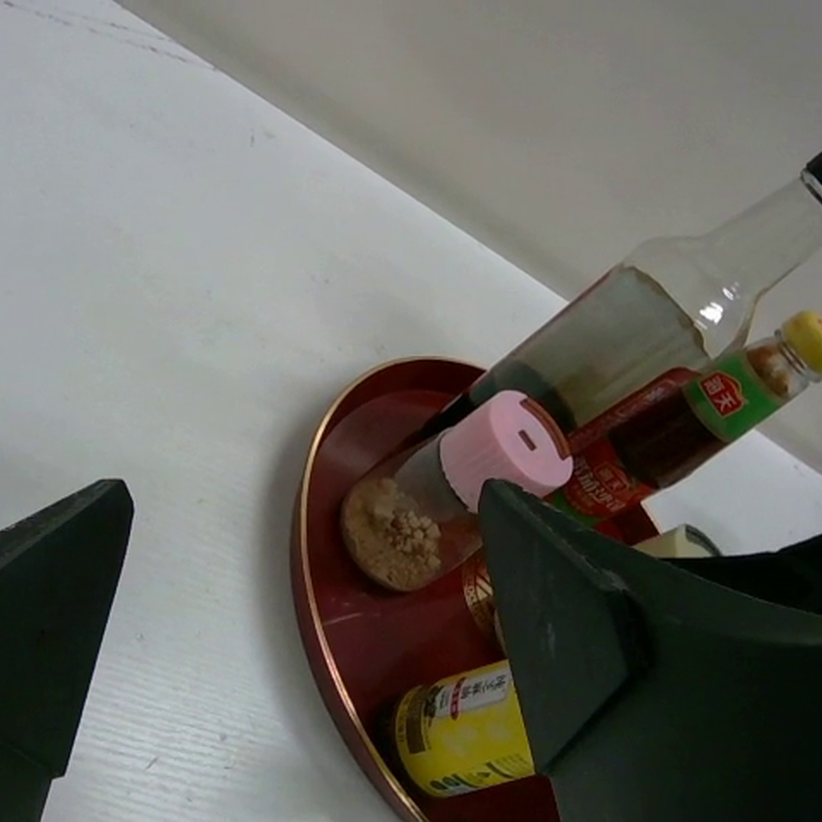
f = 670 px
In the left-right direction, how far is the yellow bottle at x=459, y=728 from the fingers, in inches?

Right by 2.2 in.

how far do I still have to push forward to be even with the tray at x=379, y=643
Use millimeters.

37 mm.

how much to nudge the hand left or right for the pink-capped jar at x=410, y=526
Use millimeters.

Right by 45 mm.

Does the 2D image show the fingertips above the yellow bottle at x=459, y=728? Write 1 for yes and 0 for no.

1.

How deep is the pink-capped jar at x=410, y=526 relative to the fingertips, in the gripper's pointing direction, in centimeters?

7.5 cm.

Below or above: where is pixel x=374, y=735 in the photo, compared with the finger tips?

Below.

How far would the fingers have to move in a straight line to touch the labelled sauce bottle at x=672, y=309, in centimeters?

21.5 cm.

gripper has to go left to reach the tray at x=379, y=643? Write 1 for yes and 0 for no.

0

